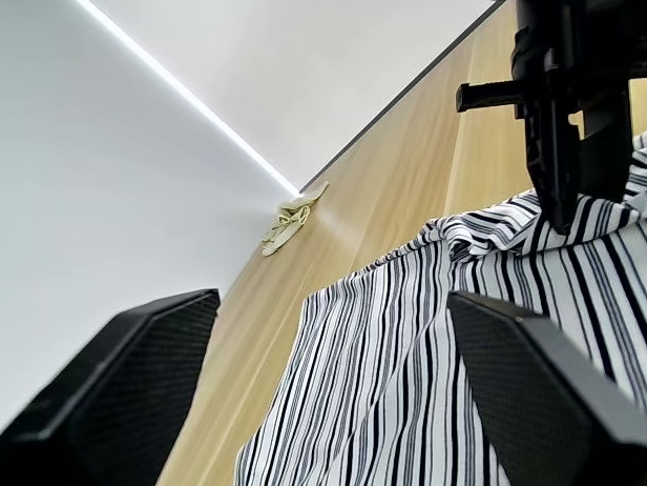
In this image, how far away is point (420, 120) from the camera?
1.893 feet

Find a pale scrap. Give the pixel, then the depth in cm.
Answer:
(292, 216), 83.2 cm

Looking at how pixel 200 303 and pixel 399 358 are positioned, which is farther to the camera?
pixel 399 358

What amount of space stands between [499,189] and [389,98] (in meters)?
0.684

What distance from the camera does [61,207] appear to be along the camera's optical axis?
693mm

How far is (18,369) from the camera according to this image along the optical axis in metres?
0.551

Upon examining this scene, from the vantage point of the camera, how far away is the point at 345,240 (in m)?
0.491

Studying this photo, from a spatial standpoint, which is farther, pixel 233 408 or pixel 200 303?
pixel 233 408

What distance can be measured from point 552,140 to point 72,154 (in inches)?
35.96

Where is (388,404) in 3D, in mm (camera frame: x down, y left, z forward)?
(111, -44, 211)

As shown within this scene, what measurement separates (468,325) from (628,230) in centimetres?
15.8

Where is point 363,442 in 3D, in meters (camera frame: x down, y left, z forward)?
(0.134, -0.027, 0.206)

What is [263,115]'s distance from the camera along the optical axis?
1010 mm

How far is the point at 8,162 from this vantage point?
66.2 centimetres

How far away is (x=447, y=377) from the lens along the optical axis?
0.611 feet

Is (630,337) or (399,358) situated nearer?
(630,337)

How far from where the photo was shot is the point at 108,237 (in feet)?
2.398

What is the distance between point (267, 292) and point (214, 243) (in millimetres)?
364
